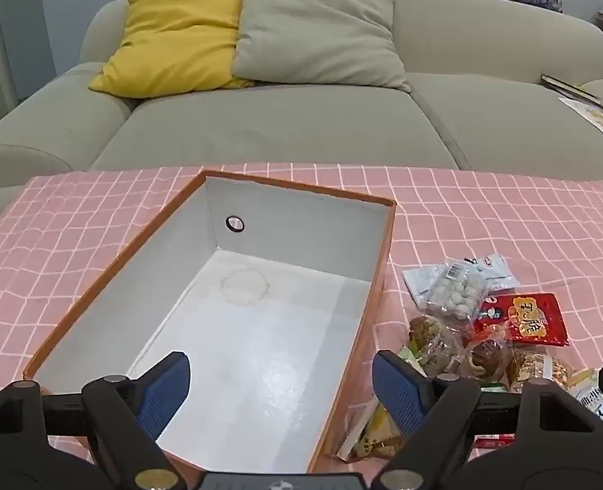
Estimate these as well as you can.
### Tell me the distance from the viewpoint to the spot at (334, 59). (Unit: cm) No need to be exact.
Roughly 95 centimetres.

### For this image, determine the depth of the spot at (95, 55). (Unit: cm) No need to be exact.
Roughly 111 centimetres.

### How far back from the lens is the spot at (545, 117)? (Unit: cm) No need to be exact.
Roughly 90 centimetres.

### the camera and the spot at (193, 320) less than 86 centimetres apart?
Yes.

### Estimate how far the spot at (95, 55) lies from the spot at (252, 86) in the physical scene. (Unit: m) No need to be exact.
Roughly 0.59 metres.

